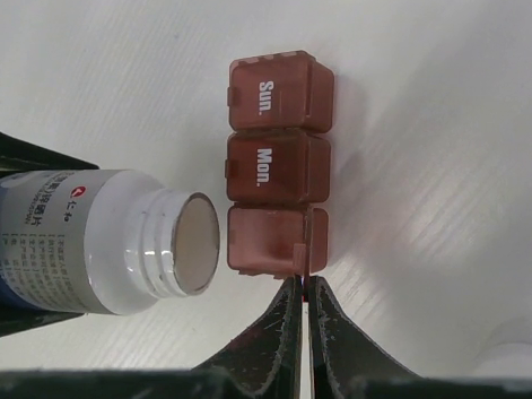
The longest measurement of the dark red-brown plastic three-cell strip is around 84 mm.
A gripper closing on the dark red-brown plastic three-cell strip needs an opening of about 42 mm.
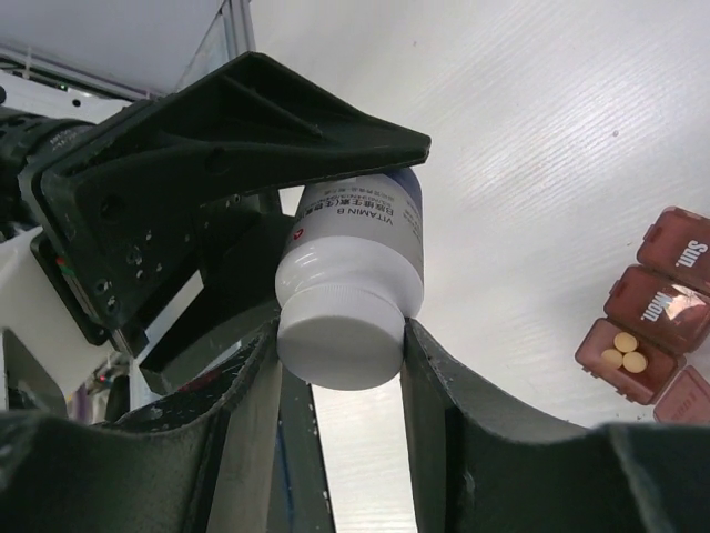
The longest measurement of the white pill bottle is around 71 mm.
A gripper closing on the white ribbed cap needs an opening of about 35 mm.
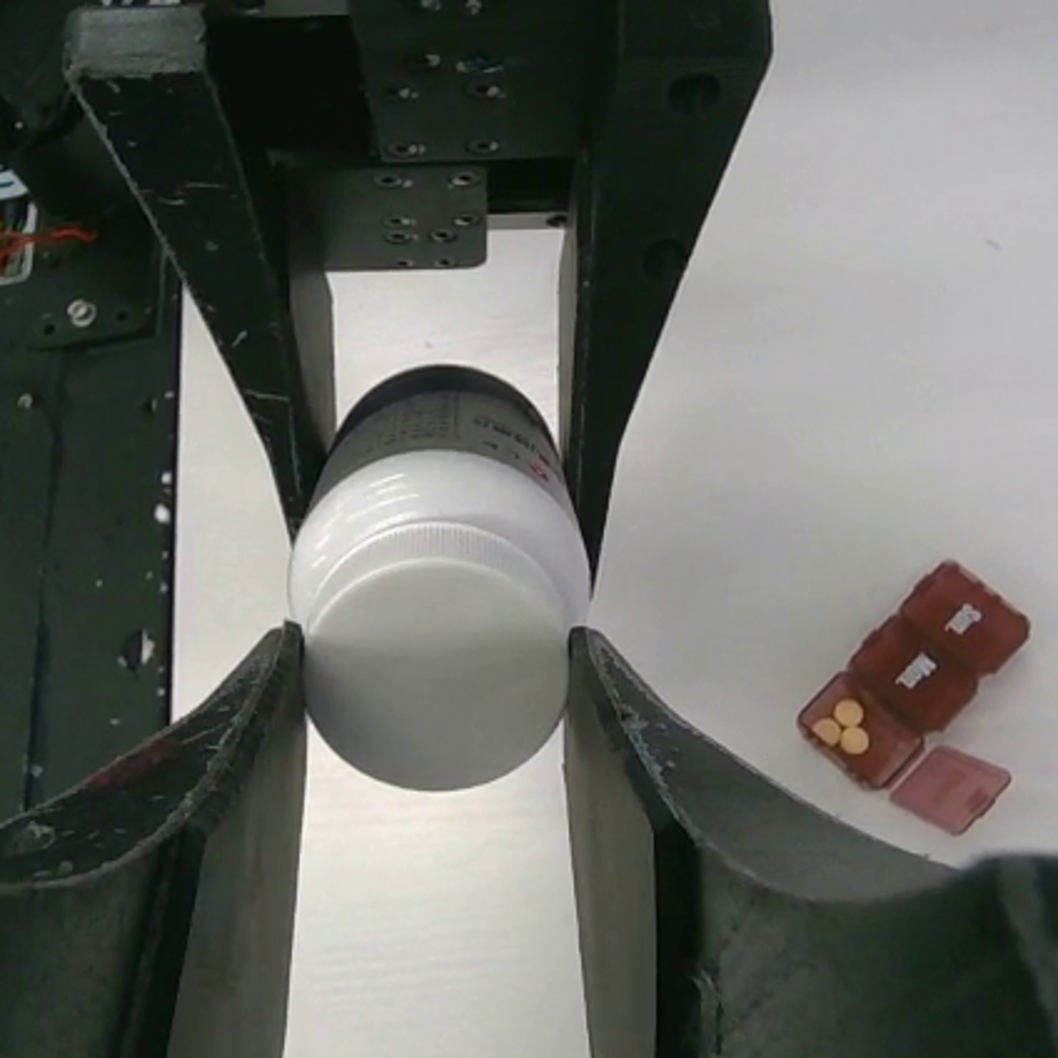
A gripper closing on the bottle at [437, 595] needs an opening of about 47 mm.
